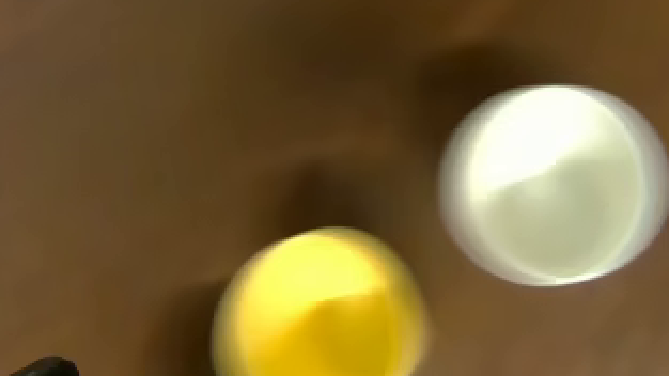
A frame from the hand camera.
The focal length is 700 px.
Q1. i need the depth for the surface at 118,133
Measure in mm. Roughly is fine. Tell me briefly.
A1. 419 mm, roughly.

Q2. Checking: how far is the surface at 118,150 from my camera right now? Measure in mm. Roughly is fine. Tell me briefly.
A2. Close to 416 mm.

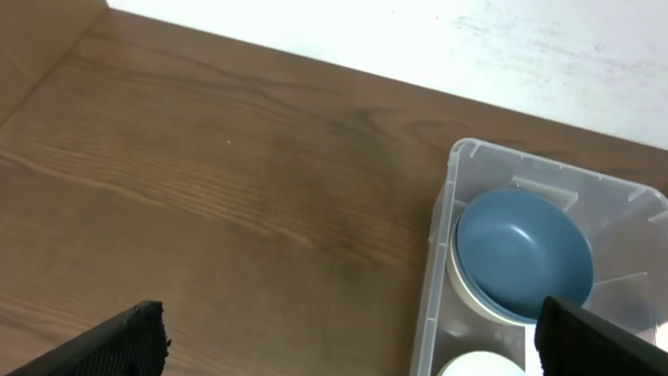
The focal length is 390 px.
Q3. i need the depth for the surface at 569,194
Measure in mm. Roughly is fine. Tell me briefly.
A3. 508 mm, roughly.

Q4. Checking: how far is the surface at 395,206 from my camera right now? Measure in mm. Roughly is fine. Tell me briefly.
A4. Close to 585 mm.

